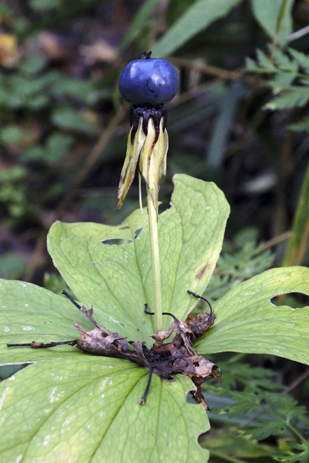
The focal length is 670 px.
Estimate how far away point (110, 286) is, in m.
0.168
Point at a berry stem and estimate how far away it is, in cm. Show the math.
Position in the image: (154, 262)
Edge pixels: (147, 188), (158, 331)
Size in the image = √((158 − 147)² + (331 − 188)²) = 143 px
Real size ≈ 3.2 cm
Distance = focal length × real size / size in the image = 670 × 3.2 / 143 = 15.0 cm
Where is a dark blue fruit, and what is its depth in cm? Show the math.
Position in the image: (148, 81)
Edge pixels: (118, 85), (177, 78)
Size in the image = √((177 − 118)² + (85 − 78)²) = 59 px
Real size ≈ 1.2 cm
Distance = focal length × real size / size in the image = 670 × 1.2 / 59 = 13.6 cm
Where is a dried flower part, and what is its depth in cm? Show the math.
Position in the image: (145, 150)
Edge pixels: (118, 208), (154, 107)
Size in the image = √((154 − 118)² + (208 − 107)²) = 107 px
Real size ≈ 2.3 cm
Distance = focal length × real size / size in the image = 670 × 2.3 / 107 = 14.4 cm
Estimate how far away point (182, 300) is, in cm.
16.2
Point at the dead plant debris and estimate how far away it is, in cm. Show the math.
Position in the image: (153, 355)
Edge pixels: (7, 344), (216, 367)
Size in the image = √((216 − 7)² + (367 − 344)²) = 210 px
Real size ≈ 4.7 cm
Distance = focal length × real size / size in the image = 670 × 4.7 / 210 = 15.0 cm
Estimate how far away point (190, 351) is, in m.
0.149
